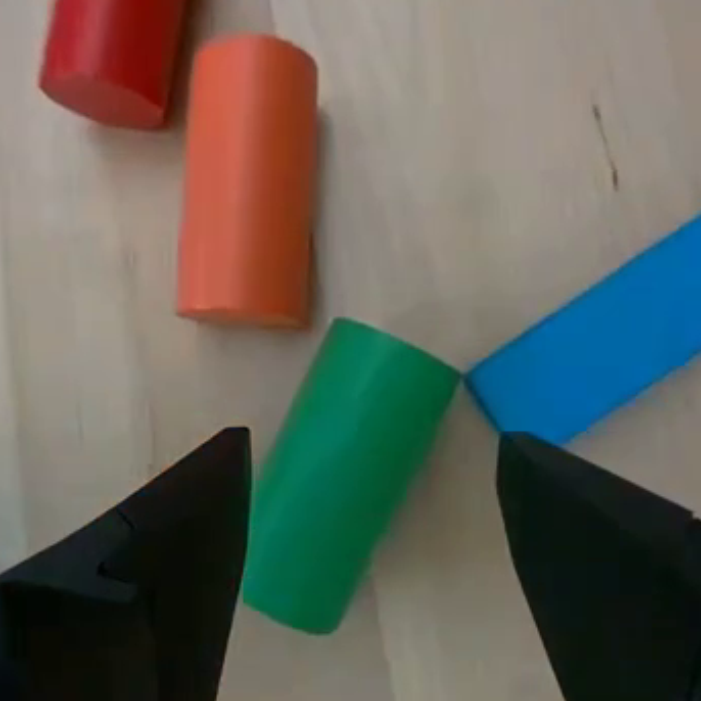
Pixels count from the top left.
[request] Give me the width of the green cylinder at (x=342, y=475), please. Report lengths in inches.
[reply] About 1.1 in, judging by the image.
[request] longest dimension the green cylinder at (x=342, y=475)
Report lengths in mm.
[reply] It comes to about 61 mm.
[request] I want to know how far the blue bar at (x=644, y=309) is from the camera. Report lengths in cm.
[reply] Its depth is about 13.7 cm.
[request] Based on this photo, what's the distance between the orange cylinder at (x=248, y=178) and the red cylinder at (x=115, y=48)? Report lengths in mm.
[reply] Straight line: 44 mm.
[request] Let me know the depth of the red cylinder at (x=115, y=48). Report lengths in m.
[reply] Close to 0.146 m.
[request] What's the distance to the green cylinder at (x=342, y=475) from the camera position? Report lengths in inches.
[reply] The green cylinder at (x=342, y=475) sits about 5.2 in away.
